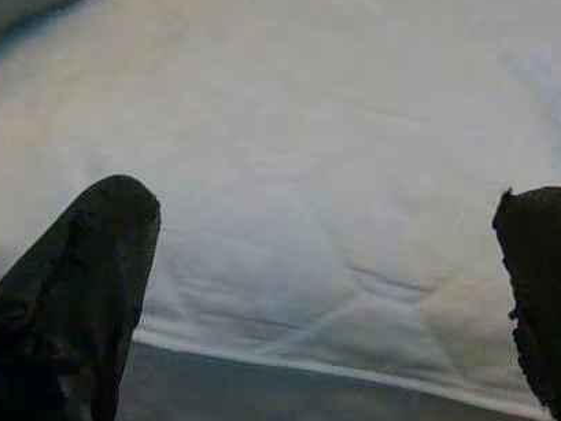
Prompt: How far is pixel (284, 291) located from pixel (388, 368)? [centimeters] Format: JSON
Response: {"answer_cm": 8.6}

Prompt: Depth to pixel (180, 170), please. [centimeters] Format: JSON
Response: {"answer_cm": 42.8}

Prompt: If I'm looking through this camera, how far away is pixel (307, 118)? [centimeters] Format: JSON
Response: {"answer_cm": 46.2}

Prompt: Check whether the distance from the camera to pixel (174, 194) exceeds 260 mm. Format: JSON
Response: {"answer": true}

